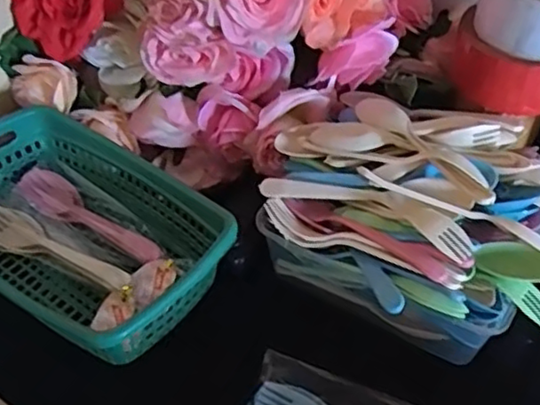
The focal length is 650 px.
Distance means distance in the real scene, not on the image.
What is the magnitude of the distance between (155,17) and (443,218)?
0.891 ft

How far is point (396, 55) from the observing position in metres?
0.607

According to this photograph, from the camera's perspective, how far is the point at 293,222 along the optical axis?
0.492 m

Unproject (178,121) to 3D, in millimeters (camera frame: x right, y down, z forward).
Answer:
(-79, -70, 564)

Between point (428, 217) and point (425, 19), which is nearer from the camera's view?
point (428, 217)

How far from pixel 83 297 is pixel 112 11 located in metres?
0.244

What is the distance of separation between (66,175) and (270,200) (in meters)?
0.216

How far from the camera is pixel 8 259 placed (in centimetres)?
55.0

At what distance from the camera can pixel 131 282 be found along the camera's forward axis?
1.669 ft

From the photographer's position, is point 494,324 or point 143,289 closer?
point 494,324

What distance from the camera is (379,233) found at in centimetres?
47.2

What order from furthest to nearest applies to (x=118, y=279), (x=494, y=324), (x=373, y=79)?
(x=373, y=79)
(x=118, y=279)
(x=494, y=324)

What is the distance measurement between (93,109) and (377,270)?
0.308 meters

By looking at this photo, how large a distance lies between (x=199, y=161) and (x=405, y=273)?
0.750 feet

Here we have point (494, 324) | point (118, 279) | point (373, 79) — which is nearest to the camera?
point (494, 324)

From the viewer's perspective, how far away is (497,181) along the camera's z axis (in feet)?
1.544

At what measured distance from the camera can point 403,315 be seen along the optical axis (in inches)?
19.00

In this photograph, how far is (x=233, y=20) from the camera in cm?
48.9

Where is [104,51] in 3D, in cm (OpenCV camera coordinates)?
(-14.7, -13.4, 58.3)

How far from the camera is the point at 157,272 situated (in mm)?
520

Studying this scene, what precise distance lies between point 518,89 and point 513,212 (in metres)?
0.109

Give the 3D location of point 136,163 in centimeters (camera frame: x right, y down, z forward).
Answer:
(-11.8, -3.4, 57.9)
